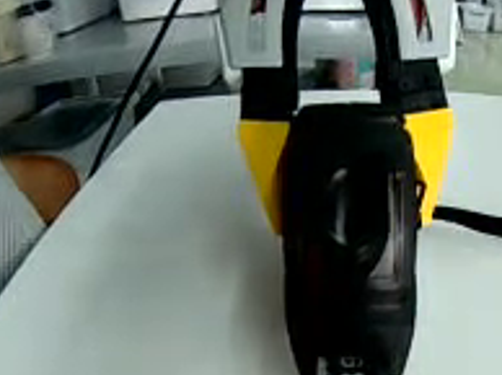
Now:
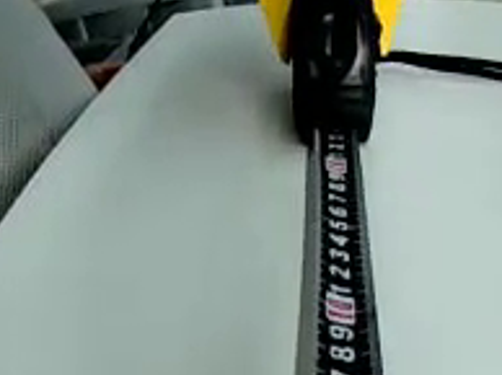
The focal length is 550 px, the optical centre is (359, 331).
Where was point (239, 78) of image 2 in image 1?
[229, 251]
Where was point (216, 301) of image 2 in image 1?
out of view
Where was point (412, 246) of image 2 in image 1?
out of view
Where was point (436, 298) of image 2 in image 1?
out of view
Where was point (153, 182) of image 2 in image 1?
out of view
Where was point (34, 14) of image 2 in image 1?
out of view
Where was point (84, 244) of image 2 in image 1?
out of view
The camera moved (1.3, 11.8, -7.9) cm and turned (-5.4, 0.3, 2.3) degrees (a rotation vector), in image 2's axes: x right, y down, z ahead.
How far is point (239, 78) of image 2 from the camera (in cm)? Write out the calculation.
Match in image 1: (229, 251)
Lens distortion: too large to triangulate
Depth: about 36.8 cm
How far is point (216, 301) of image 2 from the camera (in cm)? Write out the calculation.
Match in image 1: out of view, so can't triangulate
Depth: about 20.9 cm
